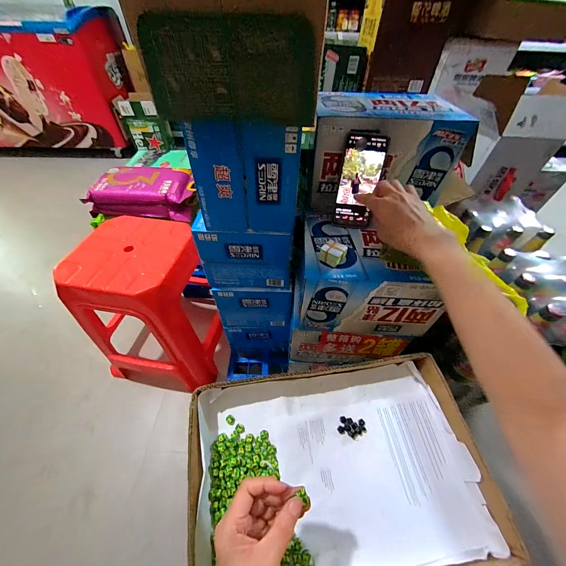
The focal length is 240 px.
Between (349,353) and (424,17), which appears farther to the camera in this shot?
(424,17)

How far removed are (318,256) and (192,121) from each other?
279 mm

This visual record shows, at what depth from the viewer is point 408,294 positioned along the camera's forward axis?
0.426 m

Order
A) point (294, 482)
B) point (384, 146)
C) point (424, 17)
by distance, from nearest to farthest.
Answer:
point (294, 482)
point (384, 146)
point (424, 17)

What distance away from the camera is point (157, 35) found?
248 millimetres

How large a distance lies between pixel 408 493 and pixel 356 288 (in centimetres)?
33.4

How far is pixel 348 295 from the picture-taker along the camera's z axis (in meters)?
0.435

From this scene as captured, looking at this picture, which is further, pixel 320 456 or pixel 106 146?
pixel 106 146

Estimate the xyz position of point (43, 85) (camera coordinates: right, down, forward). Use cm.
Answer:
(-157.7, -130.2, 160.1)

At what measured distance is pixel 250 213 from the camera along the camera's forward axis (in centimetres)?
45.0

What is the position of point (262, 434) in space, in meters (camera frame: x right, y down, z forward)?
(-0.034, 0.256, 0.410)

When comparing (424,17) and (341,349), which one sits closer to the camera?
(341,349)

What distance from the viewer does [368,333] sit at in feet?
1.754

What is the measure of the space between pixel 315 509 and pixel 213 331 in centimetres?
57.1

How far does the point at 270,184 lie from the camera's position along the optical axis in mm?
407

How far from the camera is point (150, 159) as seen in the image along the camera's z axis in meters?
1.272

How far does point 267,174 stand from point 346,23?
2.251m

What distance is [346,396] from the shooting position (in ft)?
1.486

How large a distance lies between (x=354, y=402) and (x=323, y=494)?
14.7cm

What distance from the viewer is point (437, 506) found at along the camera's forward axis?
37.5cm

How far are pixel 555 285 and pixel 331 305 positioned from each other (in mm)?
440

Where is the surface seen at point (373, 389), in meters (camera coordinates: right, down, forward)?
(0.172, 0.202, 0.463)

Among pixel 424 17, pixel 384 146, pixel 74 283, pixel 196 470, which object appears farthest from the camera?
pixel 424 17
